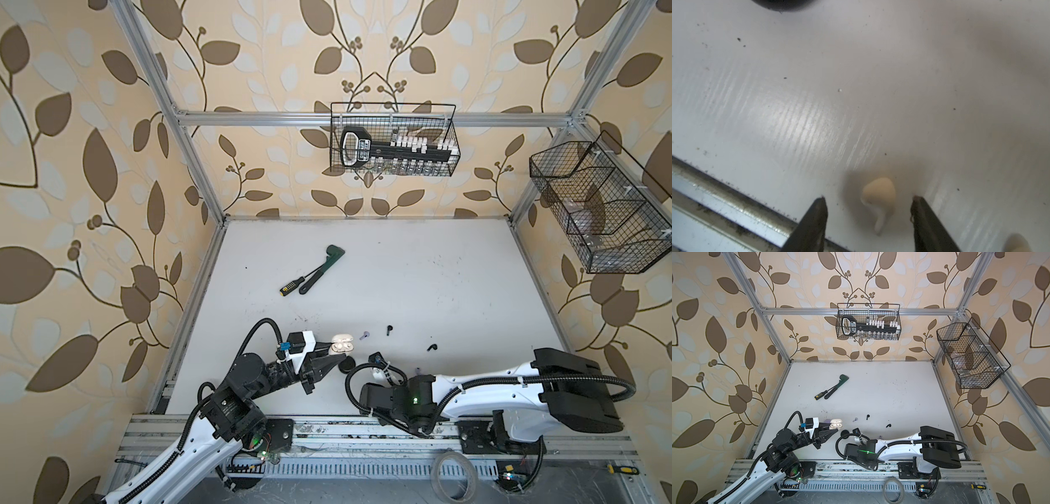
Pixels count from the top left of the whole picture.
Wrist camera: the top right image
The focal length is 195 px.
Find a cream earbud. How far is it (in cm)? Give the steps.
Position in the image: (877, 197)
Edge pixels: (869, 210), (896, 197)
Size in pixels = √((896 - 869)² + (210 - 197)²) = 30 px
Actual size ≈ 1.7 cm
Distance from the camera = focal length × actual size / size in pixels = 195 × 1.7 / 30 = 11.1 cm
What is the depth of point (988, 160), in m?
0.108
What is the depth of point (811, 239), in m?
0.071
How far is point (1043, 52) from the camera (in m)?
0.105
